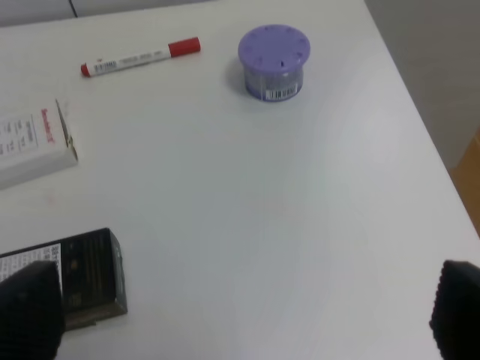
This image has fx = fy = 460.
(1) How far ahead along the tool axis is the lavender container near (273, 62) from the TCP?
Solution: 37.6 centimetres.
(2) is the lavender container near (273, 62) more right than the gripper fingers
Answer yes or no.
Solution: Yes.
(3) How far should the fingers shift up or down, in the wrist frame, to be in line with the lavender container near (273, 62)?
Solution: 0.5 centimetres up.
